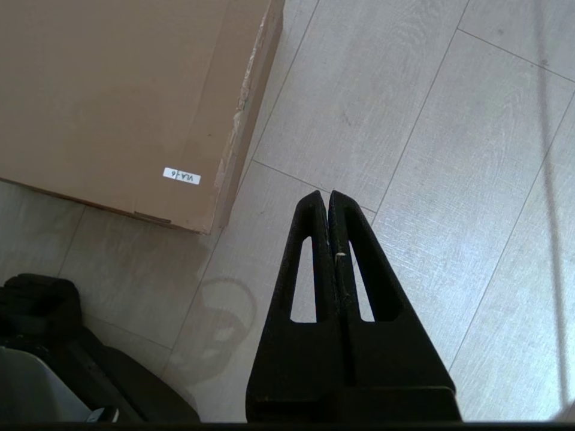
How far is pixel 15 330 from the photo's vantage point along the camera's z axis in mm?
403

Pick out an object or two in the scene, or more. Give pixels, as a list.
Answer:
- shoebox (89, 96)

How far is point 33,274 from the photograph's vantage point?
59.2cm

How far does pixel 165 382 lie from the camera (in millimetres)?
637

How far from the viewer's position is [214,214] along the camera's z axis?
479 mm

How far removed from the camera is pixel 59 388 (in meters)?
0.371

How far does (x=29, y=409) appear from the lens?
1.218 feet

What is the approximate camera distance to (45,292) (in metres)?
0.535

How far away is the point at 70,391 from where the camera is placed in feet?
1.221
